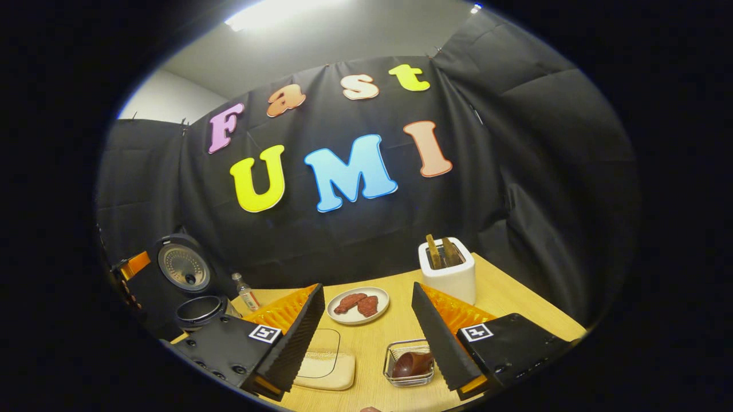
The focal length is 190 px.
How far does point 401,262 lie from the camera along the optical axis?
77.7cm

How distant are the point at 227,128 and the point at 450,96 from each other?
4.183 ft

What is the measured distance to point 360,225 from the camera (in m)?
0.764

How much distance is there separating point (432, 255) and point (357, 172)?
0.519m

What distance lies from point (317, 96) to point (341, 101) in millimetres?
137

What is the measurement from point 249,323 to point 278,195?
767 mm

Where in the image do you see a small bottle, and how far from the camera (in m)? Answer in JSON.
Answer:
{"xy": [246, 292], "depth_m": 0.517}

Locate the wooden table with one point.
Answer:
[515,297]

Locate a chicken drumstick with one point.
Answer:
[408, 363]

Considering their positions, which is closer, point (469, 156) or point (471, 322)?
point (471, 322)

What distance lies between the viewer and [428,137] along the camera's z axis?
766 mm

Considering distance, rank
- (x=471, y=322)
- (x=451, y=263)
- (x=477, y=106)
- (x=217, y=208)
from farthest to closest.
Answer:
(x=217, y=208)
(x=477, y=106)
(x=451, y=263)
(x=471, y=322)

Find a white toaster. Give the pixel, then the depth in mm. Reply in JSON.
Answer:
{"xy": [447, 273], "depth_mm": 335}

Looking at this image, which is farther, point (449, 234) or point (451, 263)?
point (449, 234)

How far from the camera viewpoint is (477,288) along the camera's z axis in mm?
434

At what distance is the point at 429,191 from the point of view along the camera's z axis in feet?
2.533

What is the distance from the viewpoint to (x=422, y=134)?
0.764 meters

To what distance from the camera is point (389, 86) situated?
75.6 cm

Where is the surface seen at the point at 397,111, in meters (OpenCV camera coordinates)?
(0.136, -0.542, 0.761)

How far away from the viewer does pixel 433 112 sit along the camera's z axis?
76.7cm

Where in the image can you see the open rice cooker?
(199, 312)

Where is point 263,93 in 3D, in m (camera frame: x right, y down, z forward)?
(-0.614, -0.773, 0.718)
